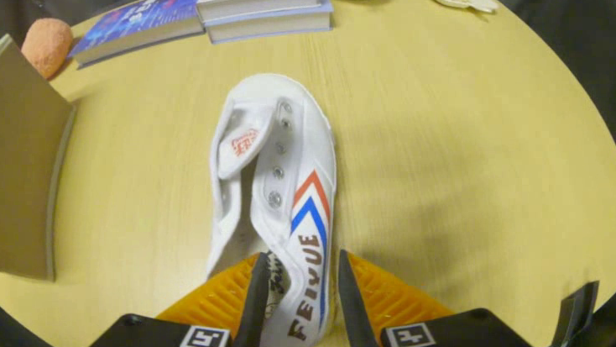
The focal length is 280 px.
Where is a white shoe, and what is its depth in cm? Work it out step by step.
Position in the image: (272, 193)
Opposite edges: (212, 220), (331, 220)
Size in the image = 331 − 212 = 119 px
Real size ≈ 7.0 cm
Distance from the camera = focal length × real size / size in the image = 280 × 7.0 / 119 = 16.5 cm
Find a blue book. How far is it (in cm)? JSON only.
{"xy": [298, 19], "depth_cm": 31.5}
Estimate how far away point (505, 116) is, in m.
0.24
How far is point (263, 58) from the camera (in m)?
0.30
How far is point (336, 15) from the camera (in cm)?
35.7
